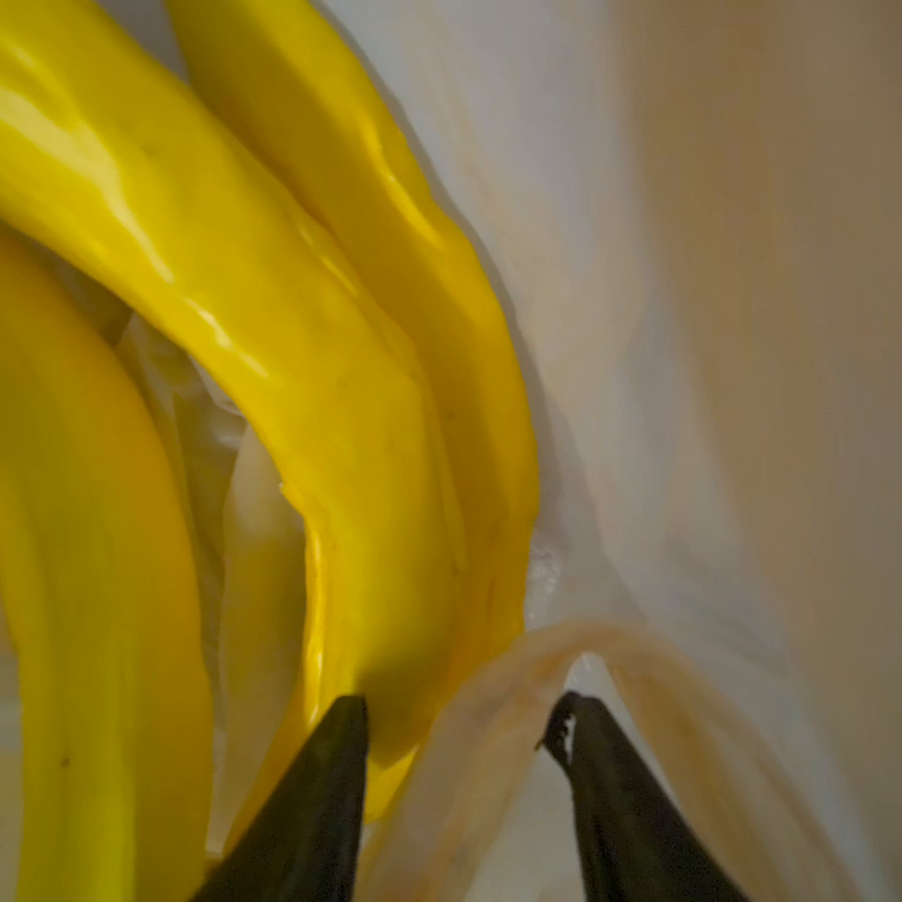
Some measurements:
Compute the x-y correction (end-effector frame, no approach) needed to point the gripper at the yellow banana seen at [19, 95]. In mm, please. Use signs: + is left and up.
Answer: (+66, +97)
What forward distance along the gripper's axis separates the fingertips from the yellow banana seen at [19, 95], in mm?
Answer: 23
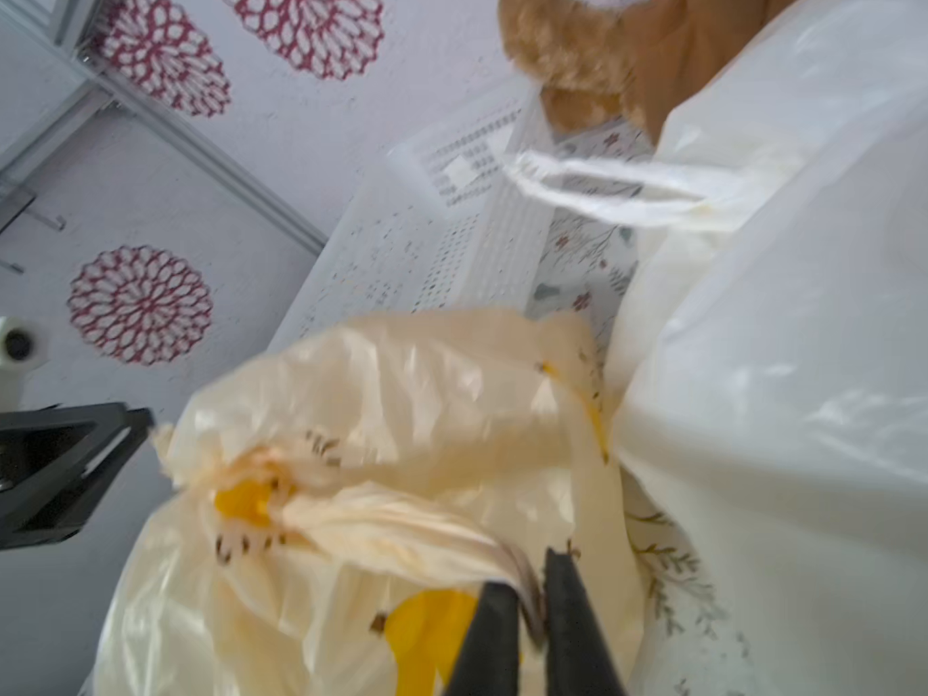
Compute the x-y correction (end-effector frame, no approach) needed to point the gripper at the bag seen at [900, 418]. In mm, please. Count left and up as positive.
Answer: (-73, +32)
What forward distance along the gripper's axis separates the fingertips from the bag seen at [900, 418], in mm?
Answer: 11
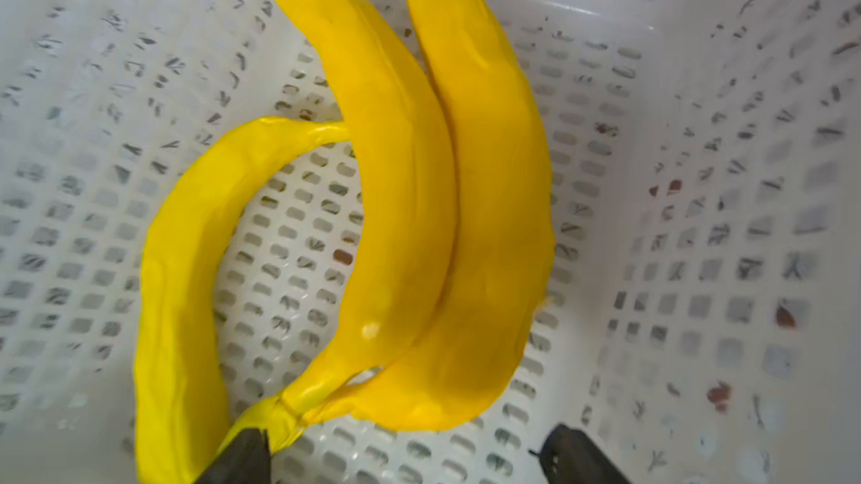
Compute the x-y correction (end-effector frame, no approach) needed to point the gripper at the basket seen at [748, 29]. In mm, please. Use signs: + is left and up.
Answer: (-113, +74)
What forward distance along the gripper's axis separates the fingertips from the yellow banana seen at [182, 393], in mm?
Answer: 62
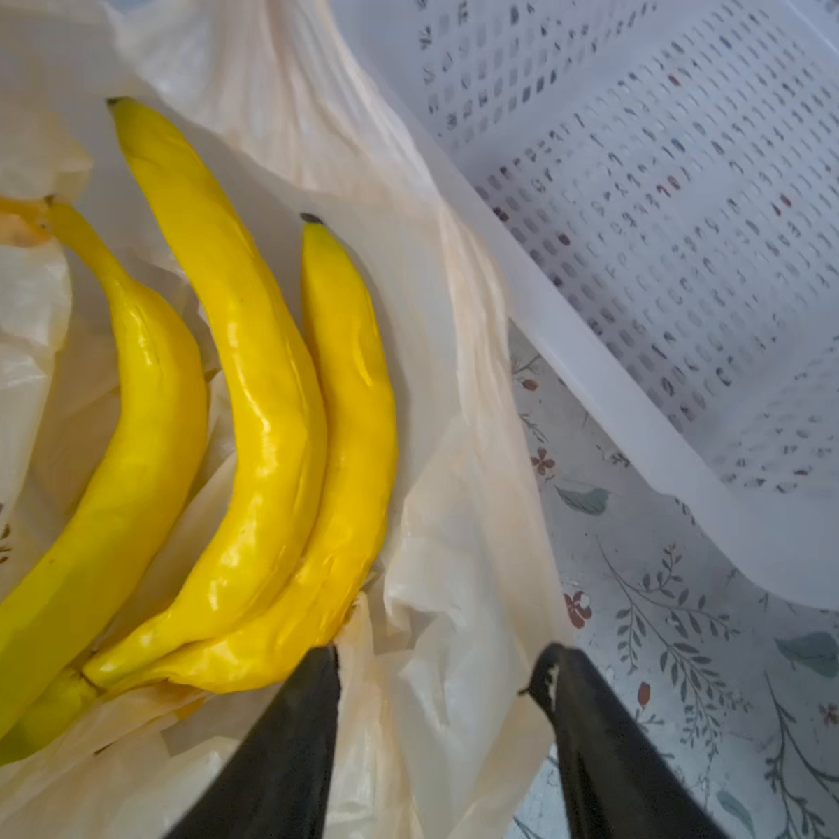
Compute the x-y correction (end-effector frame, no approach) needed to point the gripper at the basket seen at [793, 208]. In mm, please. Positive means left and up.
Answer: (-207, +64)
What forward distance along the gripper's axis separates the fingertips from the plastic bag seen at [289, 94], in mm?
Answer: 63
